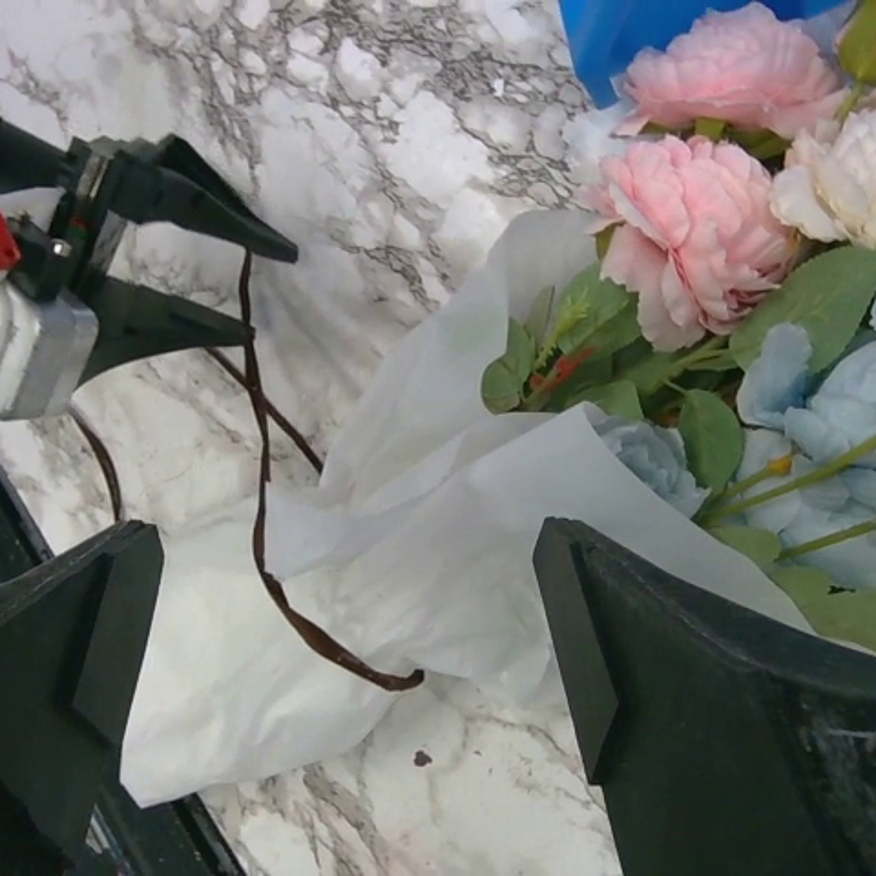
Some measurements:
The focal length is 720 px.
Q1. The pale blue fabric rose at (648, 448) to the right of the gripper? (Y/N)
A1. Y

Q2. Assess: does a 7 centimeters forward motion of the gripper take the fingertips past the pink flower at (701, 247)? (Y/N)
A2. N

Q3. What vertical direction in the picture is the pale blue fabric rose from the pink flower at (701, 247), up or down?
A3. down

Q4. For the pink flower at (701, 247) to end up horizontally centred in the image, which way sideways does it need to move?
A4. left

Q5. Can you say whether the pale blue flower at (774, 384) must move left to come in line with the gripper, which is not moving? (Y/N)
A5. Y

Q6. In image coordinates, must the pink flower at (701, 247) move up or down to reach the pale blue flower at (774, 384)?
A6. down

